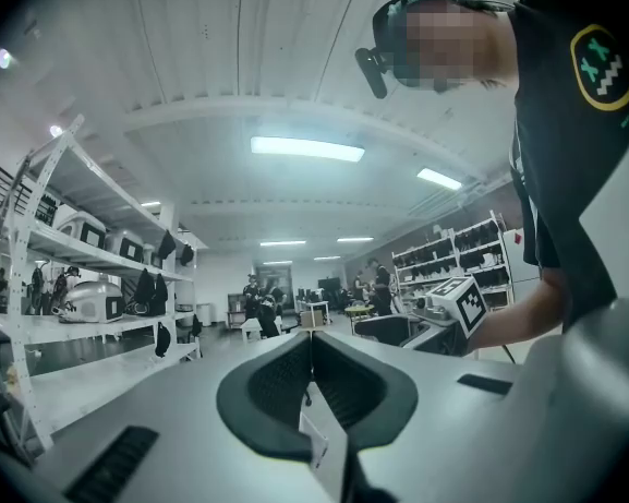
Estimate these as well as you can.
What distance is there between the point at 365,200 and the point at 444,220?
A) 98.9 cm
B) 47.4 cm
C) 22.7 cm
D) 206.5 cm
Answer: D
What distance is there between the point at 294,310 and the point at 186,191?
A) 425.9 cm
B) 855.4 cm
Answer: A
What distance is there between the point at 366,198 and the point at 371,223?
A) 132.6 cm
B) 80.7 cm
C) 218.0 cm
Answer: A
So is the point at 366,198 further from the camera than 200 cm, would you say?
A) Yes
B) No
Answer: A
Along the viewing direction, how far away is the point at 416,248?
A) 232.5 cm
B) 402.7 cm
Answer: B
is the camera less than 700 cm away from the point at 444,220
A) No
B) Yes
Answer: B
